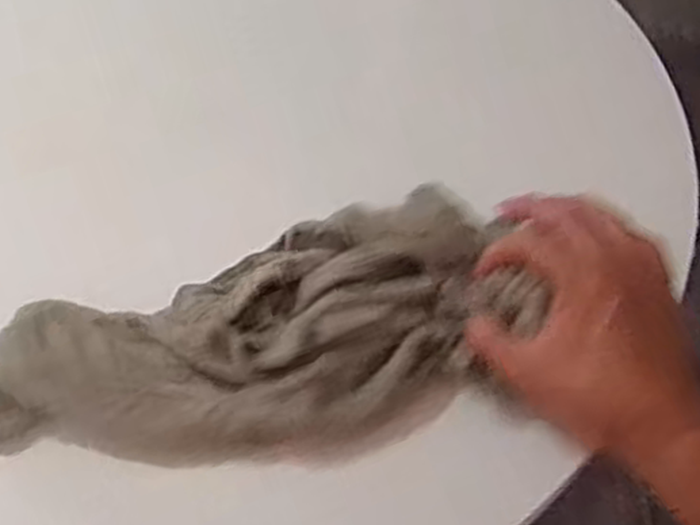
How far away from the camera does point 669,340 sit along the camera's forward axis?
407 millimetres

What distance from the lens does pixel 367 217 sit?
47.7 cm

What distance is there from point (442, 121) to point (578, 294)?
40.6 centimetres

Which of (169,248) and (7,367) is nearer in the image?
(7,367)

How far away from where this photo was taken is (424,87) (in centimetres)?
79.7

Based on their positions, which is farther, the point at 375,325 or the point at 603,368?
the point at 375,325

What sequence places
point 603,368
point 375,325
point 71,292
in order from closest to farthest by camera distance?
point 603,368, point 375,325, point 71,292

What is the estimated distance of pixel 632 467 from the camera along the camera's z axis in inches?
15.82

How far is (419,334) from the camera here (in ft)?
1.473

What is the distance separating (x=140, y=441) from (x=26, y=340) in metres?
0.079

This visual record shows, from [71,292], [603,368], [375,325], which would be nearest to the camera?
[603,368]

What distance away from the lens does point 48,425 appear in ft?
1.424

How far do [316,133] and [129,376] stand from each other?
1.372 feet

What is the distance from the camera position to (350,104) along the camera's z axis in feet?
2.642

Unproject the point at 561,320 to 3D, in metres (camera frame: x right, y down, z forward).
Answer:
(0.102, 0.027, 0.423)

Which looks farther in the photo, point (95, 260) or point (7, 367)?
point (95, 260)

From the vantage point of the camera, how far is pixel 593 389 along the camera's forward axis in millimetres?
400

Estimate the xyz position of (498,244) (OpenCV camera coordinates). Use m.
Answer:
(0.078, -0.010, 0.459)

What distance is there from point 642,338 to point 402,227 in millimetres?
134

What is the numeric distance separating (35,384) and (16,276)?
1.219 ft

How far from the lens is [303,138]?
0.810 metres

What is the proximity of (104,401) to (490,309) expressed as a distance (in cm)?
19.8

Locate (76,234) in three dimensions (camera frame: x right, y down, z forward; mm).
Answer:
(-247, -26, 793)
